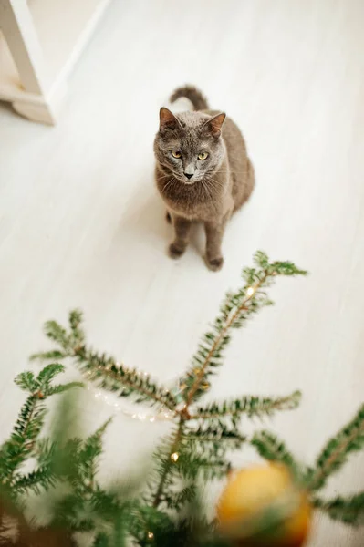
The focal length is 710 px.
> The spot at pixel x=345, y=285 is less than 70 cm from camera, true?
no
